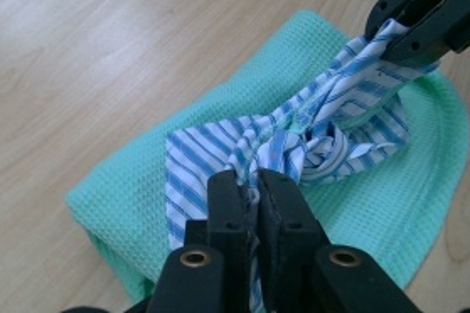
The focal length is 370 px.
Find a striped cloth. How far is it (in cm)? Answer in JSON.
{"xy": [341, 120], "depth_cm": 12.8}
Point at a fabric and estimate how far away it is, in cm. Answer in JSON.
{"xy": [378, 209], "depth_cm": 16.1}
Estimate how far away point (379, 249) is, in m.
0.152
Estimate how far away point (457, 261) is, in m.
0.147
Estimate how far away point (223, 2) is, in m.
0.257
